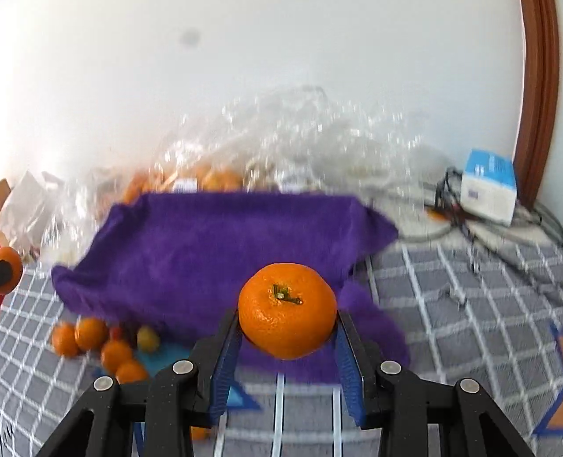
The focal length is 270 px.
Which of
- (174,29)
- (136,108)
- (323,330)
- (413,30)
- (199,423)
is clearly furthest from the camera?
(136,108)

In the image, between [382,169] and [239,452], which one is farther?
[382,169]

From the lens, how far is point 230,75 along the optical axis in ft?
1.332

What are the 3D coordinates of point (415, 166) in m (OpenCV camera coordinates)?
(0.204, -0.098, 0.373)

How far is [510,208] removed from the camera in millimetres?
278

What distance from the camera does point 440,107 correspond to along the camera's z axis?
1.258ft

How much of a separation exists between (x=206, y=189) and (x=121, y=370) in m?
0.284

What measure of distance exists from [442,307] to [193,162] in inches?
16.45

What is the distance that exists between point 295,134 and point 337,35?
7.34 inches

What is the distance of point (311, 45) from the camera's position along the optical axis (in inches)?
14.31

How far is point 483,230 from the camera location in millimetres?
291

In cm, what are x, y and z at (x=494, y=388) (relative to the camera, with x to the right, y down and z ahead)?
(16.0, 11.7, 13.0)

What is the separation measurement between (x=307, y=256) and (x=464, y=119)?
393 mm

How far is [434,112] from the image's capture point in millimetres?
390

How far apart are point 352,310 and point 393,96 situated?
0.373 m

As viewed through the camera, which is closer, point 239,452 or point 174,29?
point 239,452

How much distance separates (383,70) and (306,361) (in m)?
0.430

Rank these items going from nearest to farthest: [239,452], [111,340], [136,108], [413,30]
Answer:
[239,452]
[111,340]
[413,30]
[136,108]

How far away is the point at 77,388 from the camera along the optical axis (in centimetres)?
17.7

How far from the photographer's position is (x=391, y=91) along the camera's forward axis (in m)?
0.387

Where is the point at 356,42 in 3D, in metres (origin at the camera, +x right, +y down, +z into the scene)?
(0.116, -0.300, 0.349)

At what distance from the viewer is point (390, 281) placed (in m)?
0.250

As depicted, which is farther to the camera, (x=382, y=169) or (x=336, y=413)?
(x=382, y=169)
